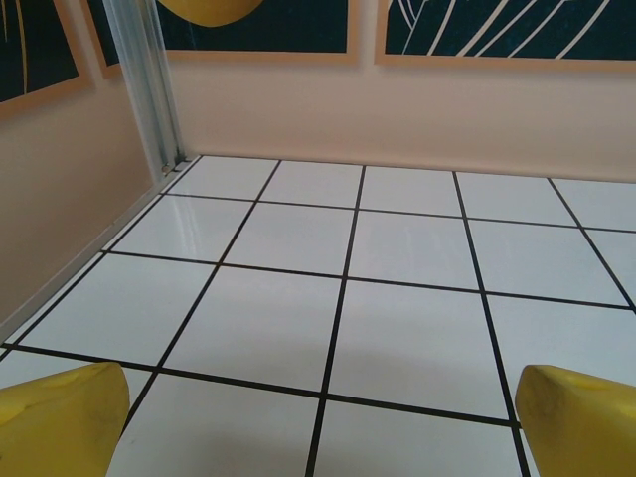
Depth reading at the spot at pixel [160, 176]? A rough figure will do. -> 0.50 metres
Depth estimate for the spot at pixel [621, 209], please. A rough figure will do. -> 0.37 metres
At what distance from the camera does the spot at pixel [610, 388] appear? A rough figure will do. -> 0.08 metres
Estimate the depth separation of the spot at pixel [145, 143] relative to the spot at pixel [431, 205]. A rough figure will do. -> 0.11 metres
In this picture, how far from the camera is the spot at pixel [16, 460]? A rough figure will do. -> 0.06 metres
